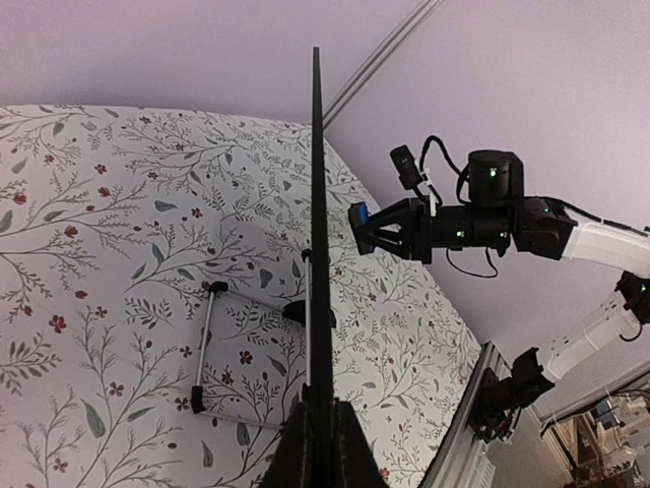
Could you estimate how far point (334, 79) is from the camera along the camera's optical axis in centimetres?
80.2

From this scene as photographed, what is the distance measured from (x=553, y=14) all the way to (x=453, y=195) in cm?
51.0

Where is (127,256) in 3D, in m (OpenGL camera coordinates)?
(-0.208, -0.018, -0.330)

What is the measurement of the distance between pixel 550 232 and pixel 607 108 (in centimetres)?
46.3

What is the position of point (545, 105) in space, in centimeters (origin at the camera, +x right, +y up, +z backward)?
(49.3, 29.5, -61.5)

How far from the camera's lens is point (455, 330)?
0.689 metres

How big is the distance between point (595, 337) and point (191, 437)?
0.586 metres

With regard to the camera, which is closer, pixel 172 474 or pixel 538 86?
pixel 172 474

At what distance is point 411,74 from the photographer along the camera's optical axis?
2.540ft

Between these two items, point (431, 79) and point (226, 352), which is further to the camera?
point (431, 79)

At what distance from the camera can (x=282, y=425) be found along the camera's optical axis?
1.069ft

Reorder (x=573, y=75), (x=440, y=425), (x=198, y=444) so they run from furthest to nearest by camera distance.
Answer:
1. (x=573, y=75)
2. (x=440, y=425)
3. (x=198, y=444)

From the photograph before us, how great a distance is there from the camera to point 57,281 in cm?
26.1

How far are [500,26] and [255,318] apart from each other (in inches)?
31.44

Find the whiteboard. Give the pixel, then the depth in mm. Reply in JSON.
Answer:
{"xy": [319, 203], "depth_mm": 140}

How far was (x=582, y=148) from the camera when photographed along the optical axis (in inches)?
23.16

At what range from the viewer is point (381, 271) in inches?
25.13

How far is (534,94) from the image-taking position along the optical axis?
62.4 centimetres
